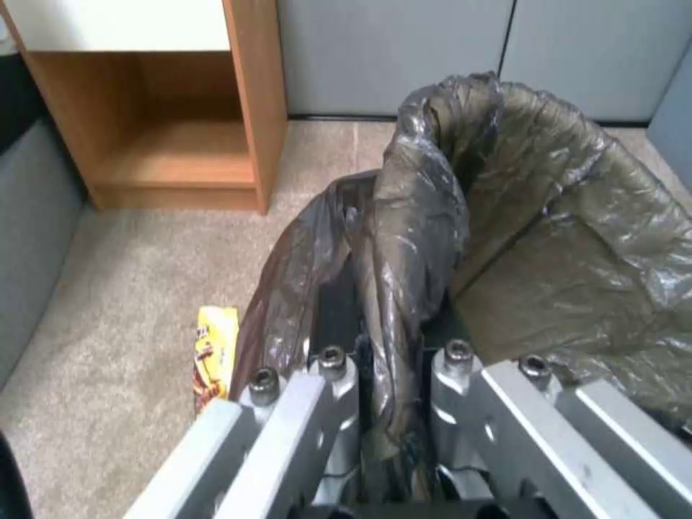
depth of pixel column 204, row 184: 784 mm
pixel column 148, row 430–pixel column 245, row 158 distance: 475 mm
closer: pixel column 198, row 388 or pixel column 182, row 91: pixel column 198, row 388
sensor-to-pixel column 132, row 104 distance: 917 mm
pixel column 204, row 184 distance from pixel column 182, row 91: 335 mm
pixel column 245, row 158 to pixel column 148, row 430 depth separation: 279 mm
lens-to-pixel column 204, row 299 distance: 682 mm
